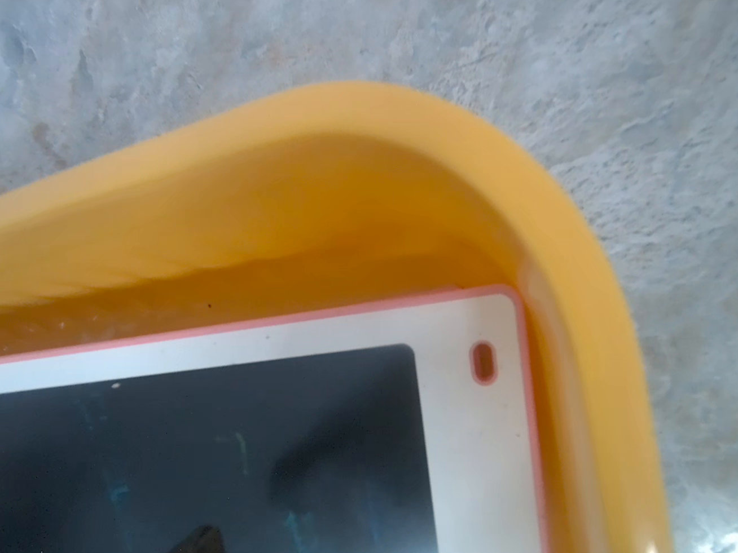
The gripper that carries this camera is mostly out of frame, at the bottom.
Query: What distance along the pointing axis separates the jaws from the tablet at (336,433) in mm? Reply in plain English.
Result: 14 mm.
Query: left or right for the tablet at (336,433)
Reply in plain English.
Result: I'd say left.
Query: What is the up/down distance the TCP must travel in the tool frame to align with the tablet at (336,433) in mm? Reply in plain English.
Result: Just 22 mm up.
